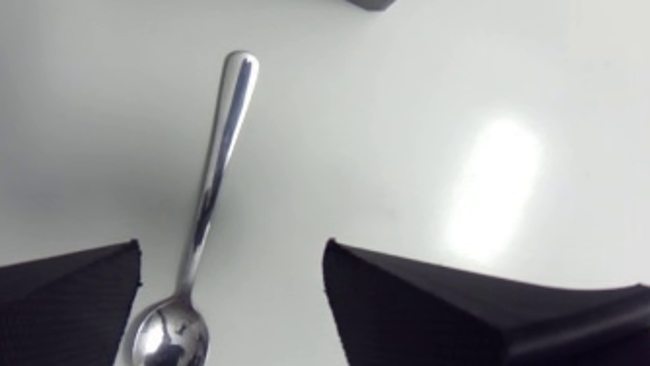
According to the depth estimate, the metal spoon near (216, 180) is 15.5 centimeters from the camera.
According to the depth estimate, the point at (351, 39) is 15.5 centimeters from the camera.
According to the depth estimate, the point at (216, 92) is 15.1 centimeters from the camera.
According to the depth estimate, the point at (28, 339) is 5.6 centimeters from the camera.
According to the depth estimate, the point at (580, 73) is 17.1 centimeters from the camera.
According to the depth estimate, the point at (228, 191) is 15.6 centimeters from the camera.
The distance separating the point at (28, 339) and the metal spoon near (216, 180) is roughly 10.3 centimeters.
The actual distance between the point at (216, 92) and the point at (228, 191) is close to 3.6 centimeters.
